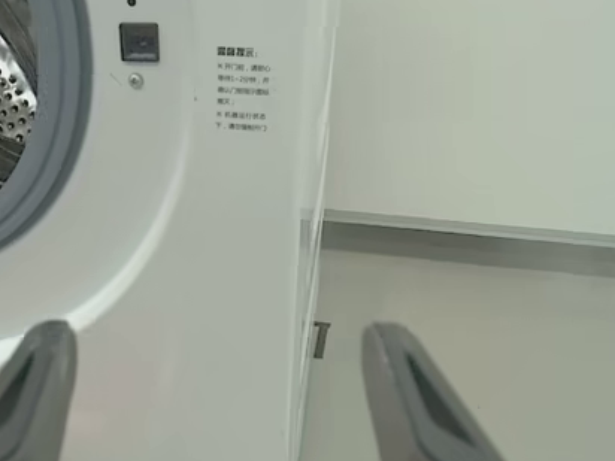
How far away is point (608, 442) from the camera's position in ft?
2.721

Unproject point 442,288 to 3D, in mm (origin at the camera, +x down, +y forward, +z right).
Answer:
(88, 1125, 197)

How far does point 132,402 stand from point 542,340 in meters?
0.666

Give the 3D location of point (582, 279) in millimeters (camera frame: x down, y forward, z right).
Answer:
(77, 1163, 408)

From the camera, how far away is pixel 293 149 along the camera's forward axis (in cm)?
41.8

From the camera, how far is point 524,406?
2.888ft

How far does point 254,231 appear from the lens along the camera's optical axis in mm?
439

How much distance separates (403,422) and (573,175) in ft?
3.455

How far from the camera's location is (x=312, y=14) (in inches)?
15.59

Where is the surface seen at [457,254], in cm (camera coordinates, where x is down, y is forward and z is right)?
(4.1, 122.7, 23.6)

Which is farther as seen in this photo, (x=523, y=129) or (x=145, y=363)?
(x=523, y=129)

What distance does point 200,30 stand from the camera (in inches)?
15.54

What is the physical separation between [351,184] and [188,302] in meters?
0.685

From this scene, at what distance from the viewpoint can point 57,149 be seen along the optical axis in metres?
0.439

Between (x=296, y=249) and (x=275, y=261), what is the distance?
14 mm

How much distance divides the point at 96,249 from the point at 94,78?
0.110 meters

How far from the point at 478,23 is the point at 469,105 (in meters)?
0.105

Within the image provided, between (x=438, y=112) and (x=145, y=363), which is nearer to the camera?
(x=145, y=363)

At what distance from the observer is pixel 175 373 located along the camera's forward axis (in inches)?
19.16

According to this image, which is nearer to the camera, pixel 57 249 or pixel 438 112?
pixel 57 249

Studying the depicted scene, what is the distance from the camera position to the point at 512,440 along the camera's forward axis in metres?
0.820
